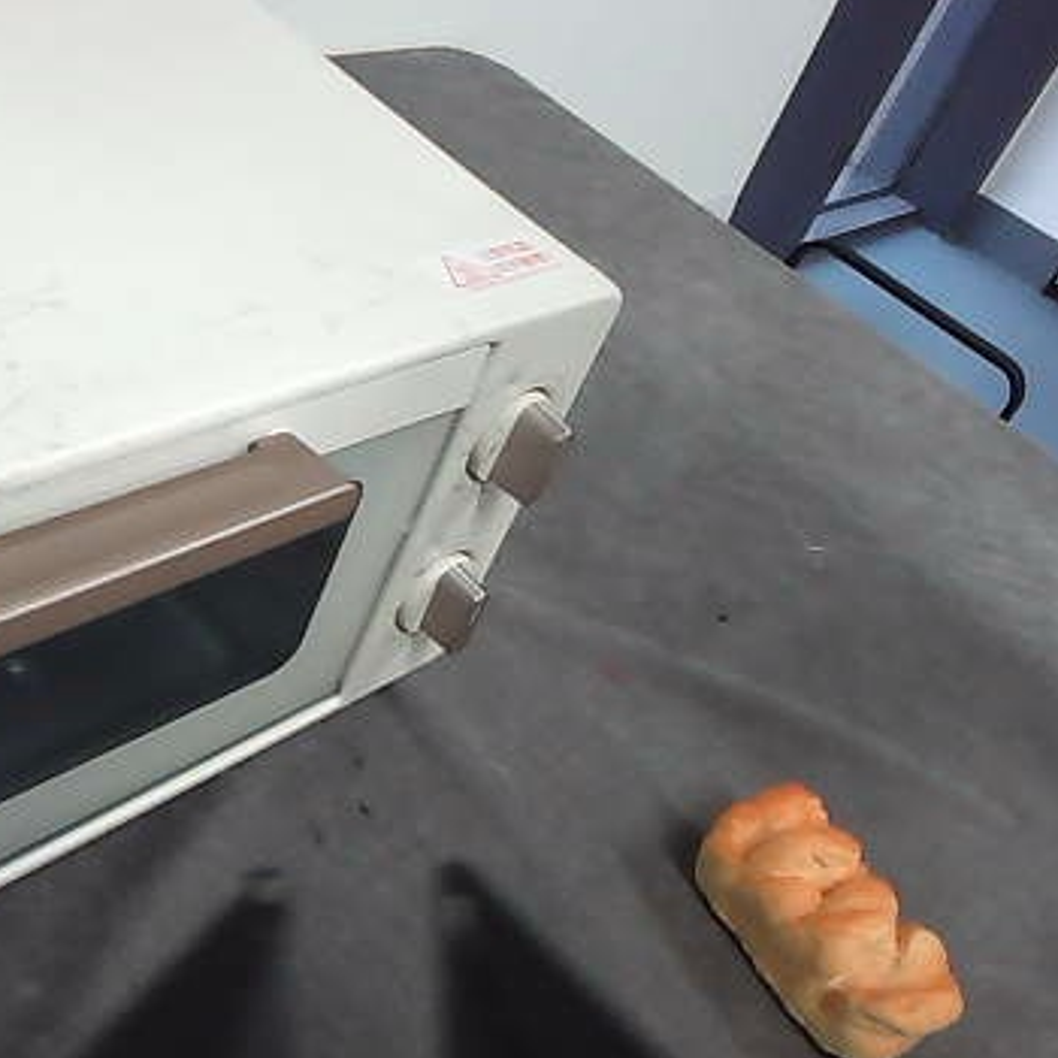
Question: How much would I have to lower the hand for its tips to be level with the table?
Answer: 30.1 centimetres.

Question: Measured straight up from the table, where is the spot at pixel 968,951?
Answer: 0.0 centimetres.

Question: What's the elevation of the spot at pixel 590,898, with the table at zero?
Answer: 0.0 centimetres.

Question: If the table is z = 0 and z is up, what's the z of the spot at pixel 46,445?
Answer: 20.7 centimetres.

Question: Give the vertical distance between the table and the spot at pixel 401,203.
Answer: 20.9 centimetres.

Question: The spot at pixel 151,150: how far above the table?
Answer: 20.8 centimetres.

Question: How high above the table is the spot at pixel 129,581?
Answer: 19.3 centimetres.

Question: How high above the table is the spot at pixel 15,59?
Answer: 20.6 centimetres.

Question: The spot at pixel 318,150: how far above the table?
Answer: 20.8 centimetres.

